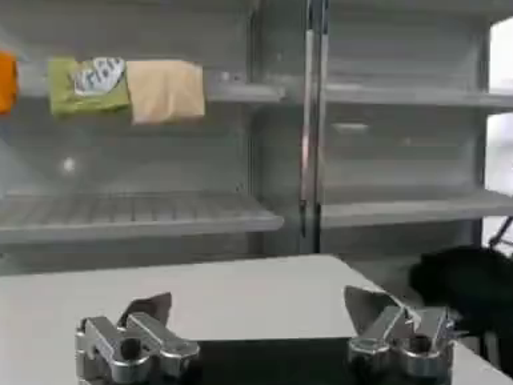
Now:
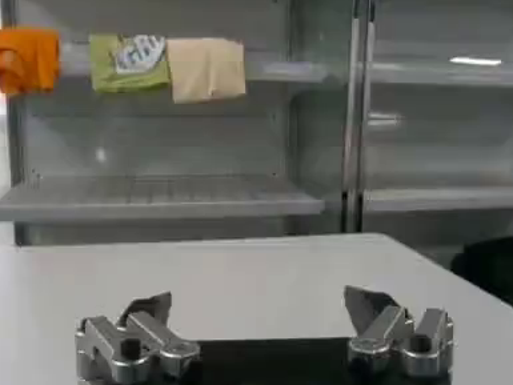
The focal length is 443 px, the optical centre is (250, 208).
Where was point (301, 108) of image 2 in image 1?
[261, 126]
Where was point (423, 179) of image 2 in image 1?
[380, 192]
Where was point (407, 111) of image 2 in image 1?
[362, 128]
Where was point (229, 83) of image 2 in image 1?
[188, 104]
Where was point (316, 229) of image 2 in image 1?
[277, 245]
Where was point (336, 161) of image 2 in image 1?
[295, 179]
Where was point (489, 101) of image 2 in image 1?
[441, 117]
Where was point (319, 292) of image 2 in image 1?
[266, 317]
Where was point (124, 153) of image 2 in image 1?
[86, 172]
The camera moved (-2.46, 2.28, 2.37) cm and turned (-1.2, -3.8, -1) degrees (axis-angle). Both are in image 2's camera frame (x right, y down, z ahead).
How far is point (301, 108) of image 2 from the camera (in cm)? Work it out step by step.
Same point in image 1: (261, 126)
Lens distortion: small
Without the rotation = (261, 126) rotated by (1.2, 3.8, 1) degrees = (292, 116)
Shift in x = 292 - 301 = -9 px, too small to triangulate
Estimated depth ≈ 148.7 cm
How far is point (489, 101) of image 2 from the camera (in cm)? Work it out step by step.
Same point in image 1: (441, 117)
Lens distortion: small
Without the rotation = (441, 117) rotated by (1.2, 3.8, 1) degrees = (480, 108)
Shift in x = 480 - 489 = -9 px, too small to triangulate
Estimated depth ≈ 169.8 cm
